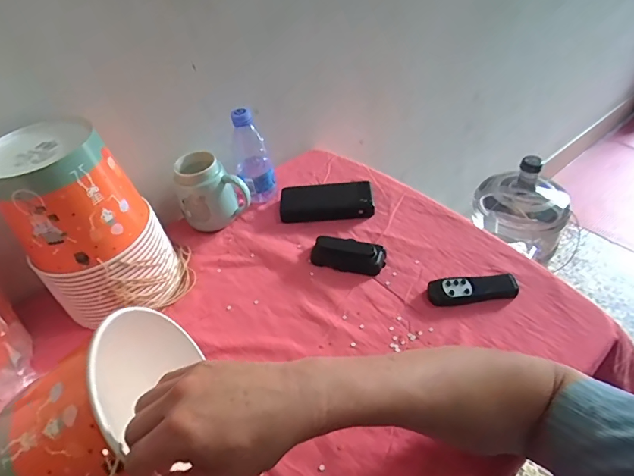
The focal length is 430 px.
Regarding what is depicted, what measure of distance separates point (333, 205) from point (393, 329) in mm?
255

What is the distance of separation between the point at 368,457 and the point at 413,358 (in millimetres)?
148

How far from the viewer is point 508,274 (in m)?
0.590

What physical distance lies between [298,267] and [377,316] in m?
0.144

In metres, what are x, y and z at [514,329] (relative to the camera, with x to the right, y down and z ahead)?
(0.247, 0.114, 0.533)

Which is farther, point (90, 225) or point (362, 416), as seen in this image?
point (90, 225)

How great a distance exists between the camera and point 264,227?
70.5 cm

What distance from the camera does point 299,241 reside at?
671 mm

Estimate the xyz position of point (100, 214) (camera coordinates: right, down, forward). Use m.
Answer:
(-0.255, -0.027, 0.503)

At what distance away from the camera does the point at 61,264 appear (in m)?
0.513

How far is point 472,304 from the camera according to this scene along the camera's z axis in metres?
0.562

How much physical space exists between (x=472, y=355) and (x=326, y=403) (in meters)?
0.157

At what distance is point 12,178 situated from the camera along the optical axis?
17.98 inches

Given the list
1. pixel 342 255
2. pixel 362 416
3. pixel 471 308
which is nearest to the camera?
pixel 362 416

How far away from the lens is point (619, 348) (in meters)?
0.528

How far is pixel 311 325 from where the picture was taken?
0.562m

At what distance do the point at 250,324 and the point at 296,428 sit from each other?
28.7cm

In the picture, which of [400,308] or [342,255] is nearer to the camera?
[400,308]

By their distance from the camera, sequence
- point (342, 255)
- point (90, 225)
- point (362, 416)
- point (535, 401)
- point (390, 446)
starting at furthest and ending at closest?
point (342, 255) > point (90, 225) > point (390, 446) > point (535, 401) > point (362, 416)

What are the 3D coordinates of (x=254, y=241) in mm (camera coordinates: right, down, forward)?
(-100, 5, 679)

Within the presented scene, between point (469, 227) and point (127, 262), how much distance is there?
494 millimetres

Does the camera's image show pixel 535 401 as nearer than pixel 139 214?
Yes

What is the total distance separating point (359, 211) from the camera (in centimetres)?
70.3
